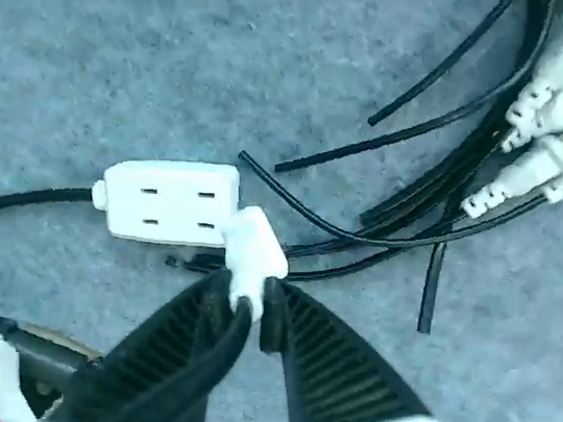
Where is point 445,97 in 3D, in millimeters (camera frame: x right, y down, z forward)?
(60, -42, 172)

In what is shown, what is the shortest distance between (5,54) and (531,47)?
0.639ft

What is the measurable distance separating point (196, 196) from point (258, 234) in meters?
0.041

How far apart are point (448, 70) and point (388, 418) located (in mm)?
131

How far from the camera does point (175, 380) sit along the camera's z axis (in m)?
0.088

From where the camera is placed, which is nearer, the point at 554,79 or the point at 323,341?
the point at 323,341

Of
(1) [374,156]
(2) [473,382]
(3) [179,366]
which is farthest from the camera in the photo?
(2) [473,382]

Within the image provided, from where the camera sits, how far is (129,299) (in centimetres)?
20.9

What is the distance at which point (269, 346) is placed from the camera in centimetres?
11.3

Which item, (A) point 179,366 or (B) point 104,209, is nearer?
(A) point 179,366

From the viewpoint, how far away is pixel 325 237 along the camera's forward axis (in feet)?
0.627

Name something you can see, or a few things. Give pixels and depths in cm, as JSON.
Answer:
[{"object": "small white two-prong plug", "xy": [251, 252], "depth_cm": 13.8}, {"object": "dark base plate", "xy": [49, 356], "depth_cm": 20.6}, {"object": "white outlet socket block", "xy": [171, 201], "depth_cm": 17.6}]

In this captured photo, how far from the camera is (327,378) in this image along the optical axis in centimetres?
9.1

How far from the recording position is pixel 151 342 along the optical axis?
0.099 meters

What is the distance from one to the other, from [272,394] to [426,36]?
16.2 cm

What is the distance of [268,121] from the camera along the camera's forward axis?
0.594 ft

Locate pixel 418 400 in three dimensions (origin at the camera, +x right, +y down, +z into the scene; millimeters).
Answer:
(24, 34, 85)

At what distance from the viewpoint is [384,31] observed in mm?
169
